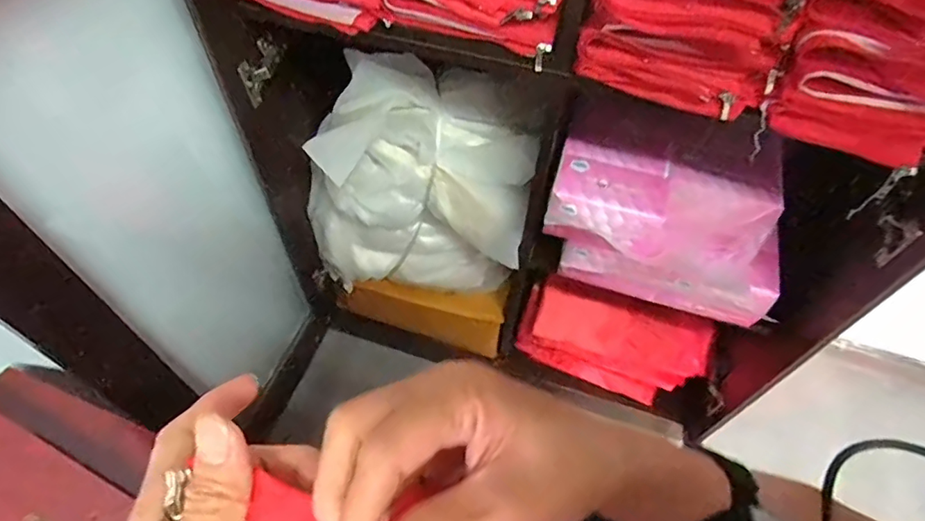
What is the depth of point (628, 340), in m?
1.000
